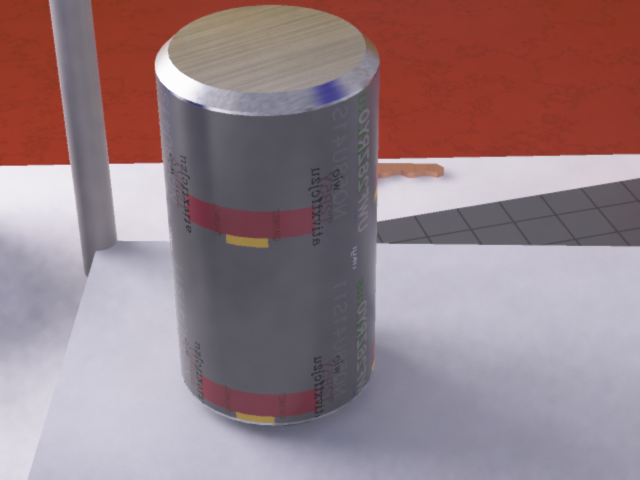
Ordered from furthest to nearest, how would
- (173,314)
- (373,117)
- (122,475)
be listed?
1. (173,314)
2. (122,475)
3. (373,117)

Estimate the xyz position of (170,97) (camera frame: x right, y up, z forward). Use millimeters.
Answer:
(-42, 40, 385)

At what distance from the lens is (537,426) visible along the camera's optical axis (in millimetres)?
440

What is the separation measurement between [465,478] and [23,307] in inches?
7.61

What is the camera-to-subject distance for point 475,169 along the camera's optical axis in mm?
602

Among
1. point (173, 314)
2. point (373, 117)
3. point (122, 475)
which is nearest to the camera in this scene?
point (373, 117)

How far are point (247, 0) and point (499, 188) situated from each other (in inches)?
74.44

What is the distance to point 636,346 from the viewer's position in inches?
18.67

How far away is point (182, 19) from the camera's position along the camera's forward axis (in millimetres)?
2360

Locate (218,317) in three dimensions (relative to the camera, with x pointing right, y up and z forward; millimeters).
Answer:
(-31, -24, 417)

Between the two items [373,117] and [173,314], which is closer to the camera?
[373,117]

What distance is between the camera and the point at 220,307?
414mm

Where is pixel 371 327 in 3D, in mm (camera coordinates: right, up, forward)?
(17, -29, 443)

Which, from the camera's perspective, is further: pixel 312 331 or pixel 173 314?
pixel 173 314

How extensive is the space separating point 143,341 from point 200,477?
7.3 cm

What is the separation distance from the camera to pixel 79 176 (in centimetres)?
50.8

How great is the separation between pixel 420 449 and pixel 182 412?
7.9 cm

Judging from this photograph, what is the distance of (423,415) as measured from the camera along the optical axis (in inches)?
17.53

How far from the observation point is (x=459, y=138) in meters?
2.008

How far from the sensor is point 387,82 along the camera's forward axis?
2.158 metres

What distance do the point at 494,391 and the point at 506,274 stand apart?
68 mm

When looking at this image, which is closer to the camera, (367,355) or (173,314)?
(367,355)

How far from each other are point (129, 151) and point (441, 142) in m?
0.458
